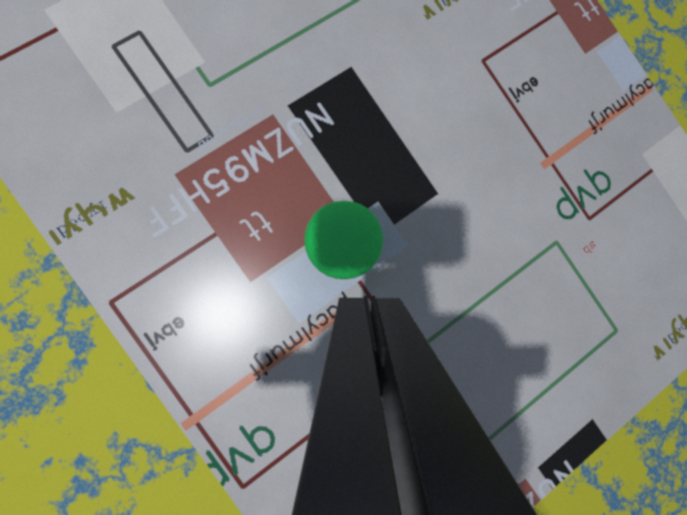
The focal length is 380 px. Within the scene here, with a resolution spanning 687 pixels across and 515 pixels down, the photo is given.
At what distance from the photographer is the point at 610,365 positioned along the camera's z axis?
23.3cm

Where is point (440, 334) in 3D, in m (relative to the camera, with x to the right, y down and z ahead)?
(0.055, 0.044, 0.219)

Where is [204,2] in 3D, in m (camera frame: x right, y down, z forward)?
(-0.077, -0.141, 0.213)

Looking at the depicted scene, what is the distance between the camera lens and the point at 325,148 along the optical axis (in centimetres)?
21.7

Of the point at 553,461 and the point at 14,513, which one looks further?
the point at 553,461

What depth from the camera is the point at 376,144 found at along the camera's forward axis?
0.727 feet

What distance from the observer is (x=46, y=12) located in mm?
201

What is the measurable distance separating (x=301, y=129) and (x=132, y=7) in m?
0.111

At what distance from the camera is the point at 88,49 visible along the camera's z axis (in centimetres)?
20.3

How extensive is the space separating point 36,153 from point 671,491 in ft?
1.338

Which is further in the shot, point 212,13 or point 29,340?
point 212,13

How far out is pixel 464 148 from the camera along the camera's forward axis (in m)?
0.229

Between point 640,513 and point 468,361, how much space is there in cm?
14.2

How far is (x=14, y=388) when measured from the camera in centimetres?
18.9

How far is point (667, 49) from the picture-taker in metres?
0.255

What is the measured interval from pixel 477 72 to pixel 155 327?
23.5 cm

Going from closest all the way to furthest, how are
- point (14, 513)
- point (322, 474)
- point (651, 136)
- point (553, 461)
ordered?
point (322, 474)
point (14, 513)
point (553, 461)
point (651, 136)
